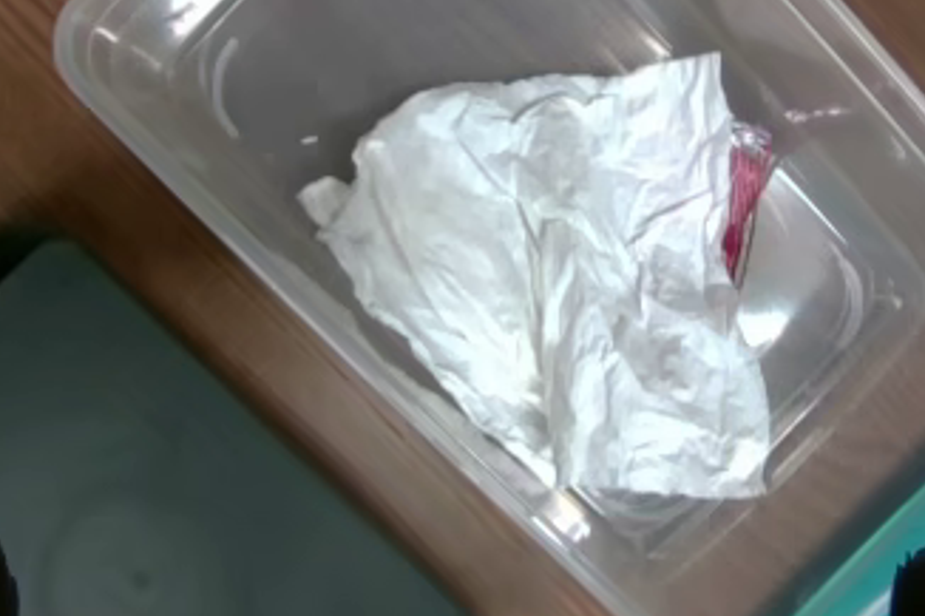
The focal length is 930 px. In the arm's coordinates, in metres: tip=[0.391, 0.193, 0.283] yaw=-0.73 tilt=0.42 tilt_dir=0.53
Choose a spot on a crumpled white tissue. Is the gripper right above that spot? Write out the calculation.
Crumpled white tissue: pixel (554, 285)
Going straight down, the gripper lands at: (359, 306)
Error right in the picture ≈ 0.069 m
Error up in the picture ≈ 0.012 m
Picture right, in the arm's axes = (cos(yaw), sin(yaw)) = (cos(-0.73), sin(-0.73)) = (0.745, -0.667)
Picture up, in the arm's axes = (-sin(yaw), cos(yaw)) = (0.667, 0.745)
Move = error right × picture right + error up × picture up = 0.069 × (0.745, -0.667) + 0.012 × (0.667, 0.745) = (0.059, -0.037) m
New position = tip + move = (0.391, 0.193) + (0.059, -0.037) = (0.450, 0.156) m
Distance to move = √(0.059² + (-0.037)²) = 0.070 m
Lined up (within 0.02 m)? 0.070 ≥ 0.02, so no
